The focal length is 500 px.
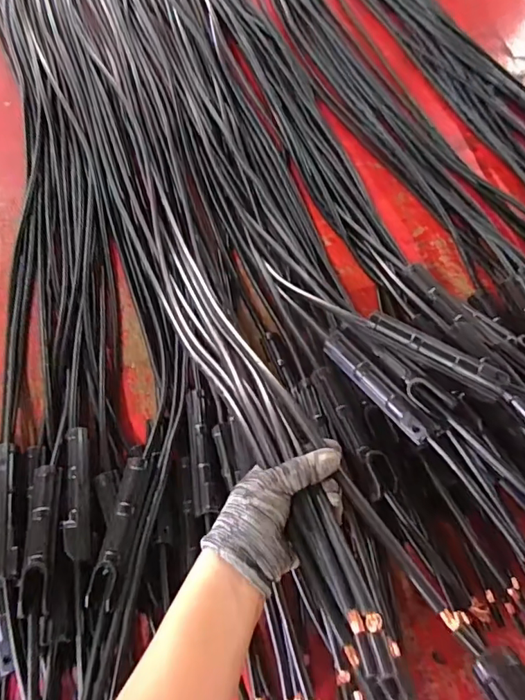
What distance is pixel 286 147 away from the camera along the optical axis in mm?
824

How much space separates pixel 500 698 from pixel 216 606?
0.177 metres

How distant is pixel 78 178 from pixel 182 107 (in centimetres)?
22.5

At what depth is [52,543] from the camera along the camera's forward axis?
0.516 m

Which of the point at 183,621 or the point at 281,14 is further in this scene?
the point at 281,14

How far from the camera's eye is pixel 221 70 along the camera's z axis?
0.902 metres

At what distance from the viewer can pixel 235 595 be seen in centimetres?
33.1

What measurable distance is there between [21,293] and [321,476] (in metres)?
0.549

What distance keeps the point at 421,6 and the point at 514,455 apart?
888mm

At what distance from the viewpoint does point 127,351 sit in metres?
0.692

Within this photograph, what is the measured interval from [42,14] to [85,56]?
0.150m

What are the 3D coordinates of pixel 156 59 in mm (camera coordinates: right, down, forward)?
(-195, -533, 918)

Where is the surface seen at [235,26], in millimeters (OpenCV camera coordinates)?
(-52, -614, 951)

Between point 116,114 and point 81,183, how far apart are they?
0.524ft

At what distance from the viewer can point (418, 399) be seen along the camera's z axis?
1.738 ft

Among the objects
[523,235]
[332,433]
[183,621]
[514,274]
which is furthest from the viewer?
[523,235]

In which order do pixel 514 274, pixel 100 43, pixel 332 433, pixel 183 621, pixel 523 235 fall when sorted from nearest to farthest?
pixel 183 621 → pixel 332 433 → pixel 514 274 → pixel 523 235 → pixel 100 43

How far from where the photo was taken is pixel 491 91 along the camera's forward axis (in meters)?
0.883

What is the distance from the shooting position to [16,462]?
0.571 meters

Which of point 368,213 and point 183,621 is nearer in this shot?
point 183,621

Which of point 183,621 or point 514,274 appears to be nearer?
point 183,621

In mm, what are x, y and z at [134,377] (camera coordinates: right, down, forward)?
(-175, 37, 677)

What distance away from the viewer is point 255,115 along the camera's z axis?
853mm
